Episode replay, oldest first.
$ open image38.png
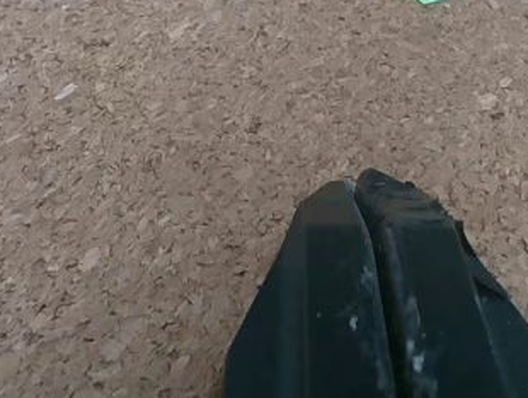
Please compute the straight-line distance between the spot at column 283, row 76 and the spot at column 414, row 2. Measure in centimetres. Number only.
3.7
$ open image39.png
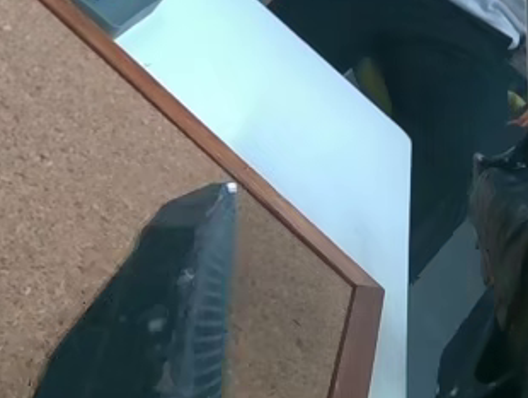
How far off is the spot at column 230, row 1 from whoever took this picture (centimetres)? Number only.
57.2
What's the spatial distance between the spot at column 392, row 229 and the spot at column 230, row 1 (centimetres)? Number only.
25.1
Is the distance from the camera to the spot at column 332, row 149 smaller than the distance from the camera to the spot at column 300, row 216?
Nope
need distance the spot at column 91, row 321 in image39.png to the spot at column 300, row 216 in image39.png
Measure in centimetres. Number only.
28.3
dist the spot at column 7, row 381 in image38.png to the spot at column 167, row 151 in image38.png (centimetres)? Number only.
4.3
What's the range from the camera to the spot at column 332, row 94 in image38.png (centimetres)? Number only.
12.3
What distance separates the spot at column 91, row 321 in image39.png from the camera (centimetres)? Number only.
7.1
